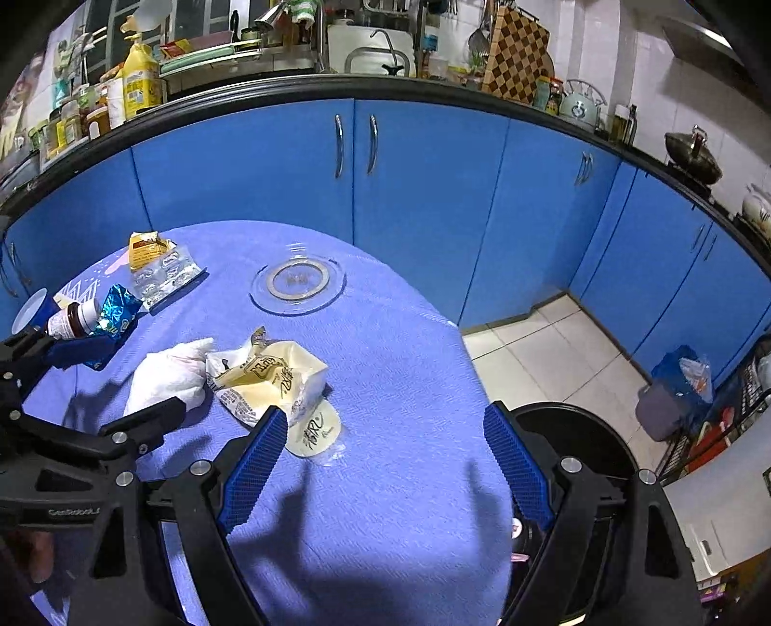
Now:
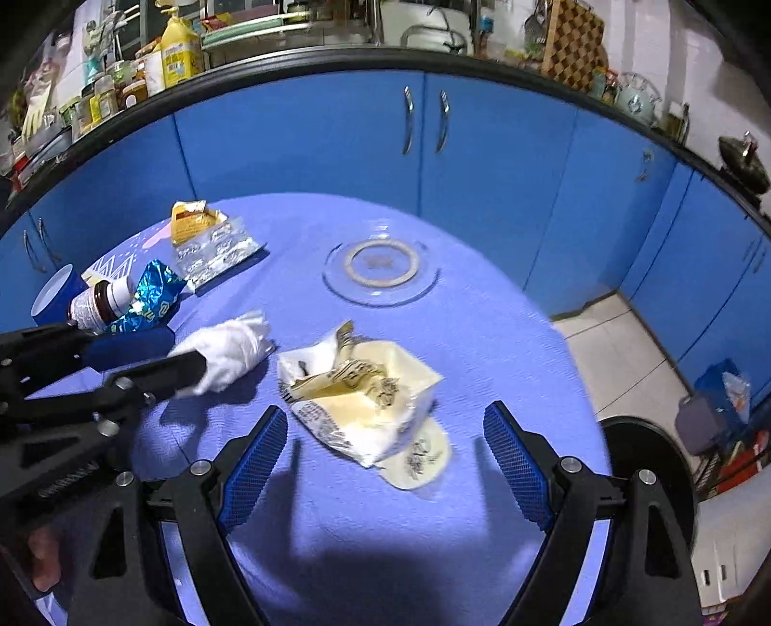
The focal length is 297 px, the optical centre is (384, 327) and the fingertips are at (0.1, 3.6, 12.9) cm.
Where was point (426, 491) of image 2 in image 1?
[320, 459]
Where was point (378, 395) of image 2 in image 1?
[281, 382]
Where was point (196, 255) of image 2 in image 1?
[150, 279]
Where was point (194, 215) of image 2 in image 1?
[148, 245]
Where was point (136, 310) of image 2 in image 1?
[102, 326]
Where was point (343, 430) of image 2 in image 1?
[254, 411]
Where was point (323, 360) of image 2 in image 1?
[242, 359]
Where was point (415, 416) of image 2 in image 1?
[307, 398]
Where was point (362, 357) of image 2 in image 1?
[269, 353]
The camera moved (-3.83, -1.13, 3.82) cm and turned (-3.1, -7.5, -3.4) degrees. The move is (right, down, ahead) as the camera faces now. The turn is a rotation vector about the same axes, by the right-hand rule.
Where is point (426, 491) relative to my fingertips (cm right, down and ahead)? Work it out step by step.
Match in image 1: (320, 459)
Lens distortion: too large to triangulate
Depth by eye ≈ 11.8 cm
Right of the camera ≈ 1.9 cm
Down from the camera ≈ 7.4 cm
Offset = (right, down, depth) - fingertips = (1.9, 7.4, 11.8) - (0.1, 3.6, 12.9) = (1.8, 3.8, -1.1) cm
Would the fingertips close on that exact spot? no
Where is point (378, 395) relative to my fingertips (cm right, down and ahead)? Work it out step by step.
Match in image 1: (281, 382)
Lens distortion: too large to triangulate
Depth by eye ≈ 13.5 cm
Right of the camera = (x - centre x) * depth / focal length = (378 - 384) * 13.5 / 297 = -0.3 cm
Down from the camera = (y - centre y) * depth / focal length = (395 - 327) * 13.5 / 297 = 3.1 cm
Offset = (right, down, depth) - fingertips = (-0.3, 3.1, 13.5) - (0.1, 3.6, 12.9) = (-0.4, -0.5, 0.6) cm
Would the fingertips close on that exact spot? maybe
